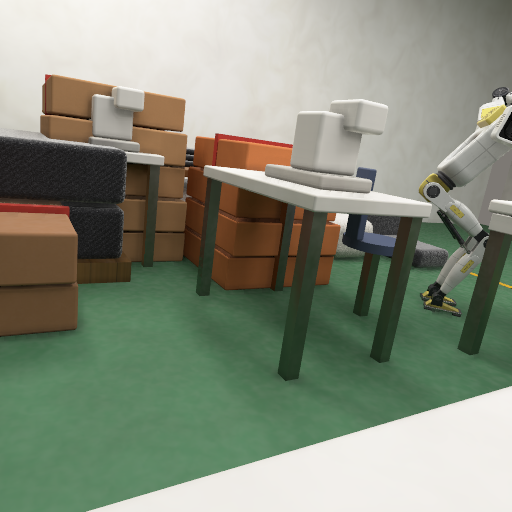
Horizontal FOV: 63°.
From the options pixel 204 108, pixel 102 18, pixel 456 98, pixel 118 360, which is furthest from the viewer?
pixel 456 98

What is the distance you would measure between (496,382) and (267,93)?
166.83 inches

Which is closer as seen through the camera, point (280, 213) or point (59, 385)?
point (59, 385)

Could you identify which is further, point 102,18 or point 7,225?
point 102,18

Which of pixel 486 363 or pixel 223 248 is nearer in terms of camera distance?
pixel 486 363

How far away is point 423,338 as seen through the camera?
2181 millimetres

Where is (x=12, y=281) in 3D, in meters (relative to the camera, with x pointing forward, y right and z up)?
(1.558, -0.914, -0.096)

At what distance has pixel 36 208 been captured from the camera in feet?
6.138

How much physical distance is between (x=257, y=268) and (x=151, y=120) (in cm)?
115.7

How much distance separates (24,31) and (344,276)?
3.589 meters

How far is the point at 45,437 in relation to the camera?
45.13 inches

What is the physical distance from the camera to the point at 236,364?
5.466 feet

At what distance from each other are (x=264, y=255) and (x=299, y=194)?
106.5 centimetres

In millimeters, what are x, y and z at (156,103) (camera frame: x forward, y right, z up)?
(2621, -628, 962)

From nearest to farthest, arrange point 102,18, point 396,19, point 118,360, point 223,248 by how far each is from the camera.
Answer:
point 118,360
point 223,248
point 102,18
point 396,19

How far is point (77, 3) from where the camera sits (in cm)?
390.1

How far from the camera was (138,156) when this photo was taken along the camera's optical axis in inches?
97.62

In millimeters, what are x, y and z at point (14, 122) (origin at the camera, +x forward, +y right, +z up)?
(3927, -2284, 1262)

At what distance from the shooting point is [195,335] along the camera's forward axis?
1.865 meters

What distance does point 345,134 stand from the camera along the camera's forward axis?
1.697 m

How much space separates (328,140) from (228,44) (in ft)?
11.912

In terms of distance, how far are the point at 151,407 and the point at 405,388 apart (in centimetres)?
99.0

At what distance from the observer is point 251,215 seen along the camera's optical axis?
244.5 centimetres
